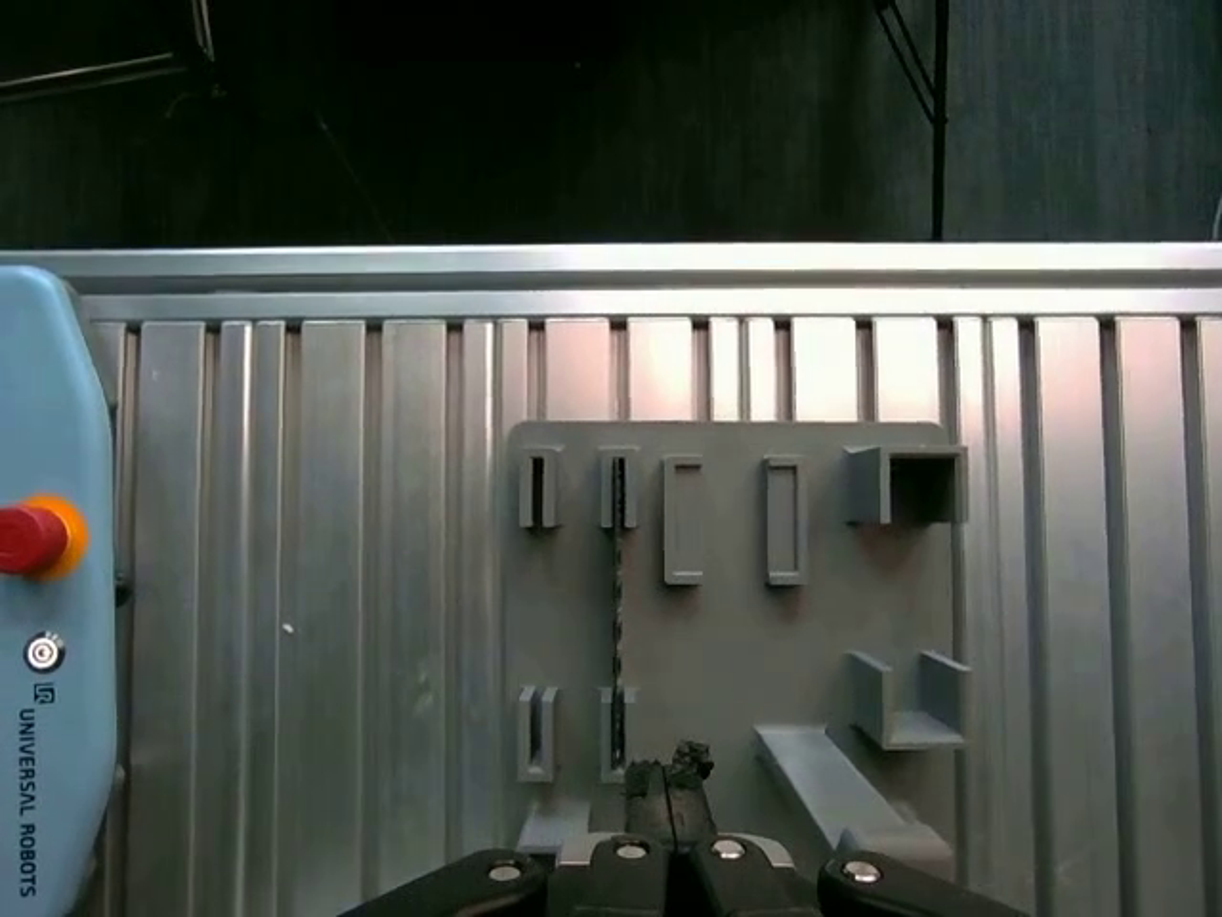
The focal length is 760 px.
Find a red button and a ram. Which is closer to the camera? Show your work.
Red button: at (29, 535), depth ≈ 30.8 cm
Ram: at (617, 608), depth ≈ 34.8 cm
Compare the depths: 30.8 < 34.8
Closer: red button
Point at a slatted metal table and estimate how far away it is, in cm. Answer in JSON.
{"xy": [327, 633], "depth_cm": 35.8}
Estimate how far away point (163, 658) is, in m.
0.357
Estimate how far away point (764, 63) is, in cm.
124.5
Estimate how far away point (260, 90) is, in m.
1.231
